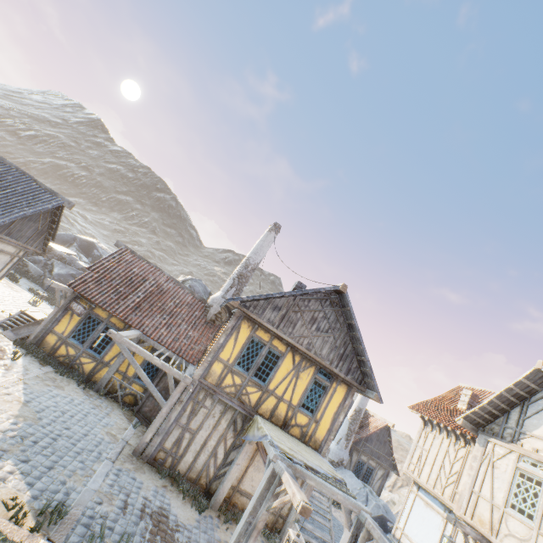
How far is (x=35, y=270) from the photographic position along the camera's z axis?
74.3 ft

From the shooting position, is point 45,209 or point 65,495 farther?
point 45,209

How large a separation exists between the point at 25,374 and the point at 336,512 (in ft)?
55.8

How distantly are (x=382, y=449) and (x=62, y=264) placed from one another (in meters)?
30.7

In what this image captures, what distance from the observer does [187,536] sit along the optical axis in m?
7.20

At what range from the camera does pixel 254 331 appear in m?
10.6

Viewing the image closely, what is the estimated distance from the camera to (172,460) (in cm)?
927

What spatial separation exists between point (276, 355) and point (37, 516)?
731cm

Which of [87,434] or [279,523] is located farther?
[279,523]

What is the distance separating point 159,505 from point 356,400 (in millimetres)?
17801

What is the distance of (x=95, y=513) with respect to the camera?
6.20 meters

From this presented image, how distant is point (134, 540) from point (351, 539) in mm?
5398

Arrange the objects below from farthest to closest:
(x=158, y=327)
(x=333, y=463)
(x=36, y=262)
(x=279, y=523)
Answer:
(x=36, y=262)
(x=333, y=463)
(x=158, y=327)
(x=279, y=523)

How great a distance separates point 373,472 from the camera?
69.8ft

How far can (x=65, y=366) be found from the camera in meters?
11.3

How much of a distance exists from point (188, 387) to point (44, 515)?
15.2 feet

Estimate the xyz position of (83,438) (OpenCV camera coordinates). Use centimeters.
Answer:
(-575, 510, 831)

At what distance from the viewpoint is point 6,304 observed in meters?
14.4

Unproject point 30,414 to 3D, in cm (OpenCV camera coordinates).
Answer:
(-700, 414, 787)

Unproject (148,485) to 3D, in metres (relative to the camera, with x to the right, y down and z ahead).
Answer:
(-3.67, 6.40, 8.12)

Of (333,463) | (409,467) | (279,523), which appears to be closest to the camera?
(279,523)

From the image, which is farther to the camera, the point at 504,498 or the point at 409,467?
the point at 409,467

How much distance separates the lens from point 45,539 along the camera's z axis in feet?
16.7
